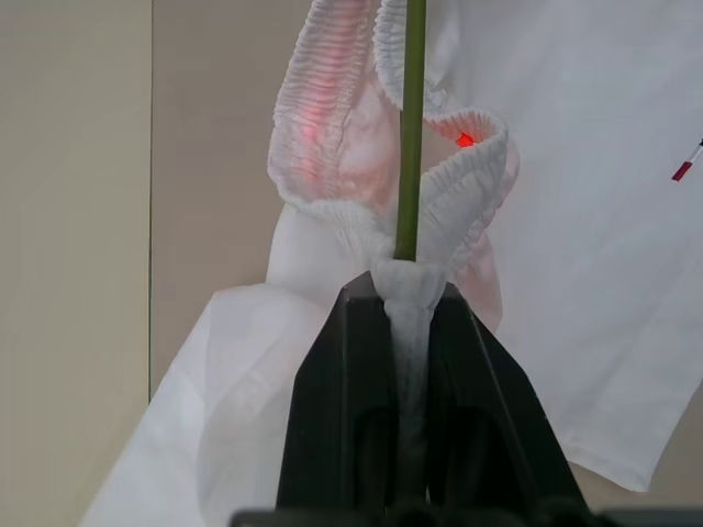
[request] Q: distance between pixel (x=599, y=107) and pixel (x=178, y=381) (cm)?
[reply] Approx. 28.3 cm.
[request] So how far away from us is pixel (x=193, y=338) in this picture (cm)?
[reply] Approx. 25.2 cm.
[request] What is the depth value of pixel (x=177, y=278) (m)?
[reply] Approx. 0.291 m.
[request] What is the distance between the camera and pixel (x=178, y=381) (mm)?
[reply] Approx. 250 mm.
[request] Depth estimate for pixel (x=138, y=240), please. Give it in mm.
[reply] Approx. 317 mm.
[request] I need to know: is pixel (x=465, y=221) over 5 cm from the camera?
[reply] Yes.
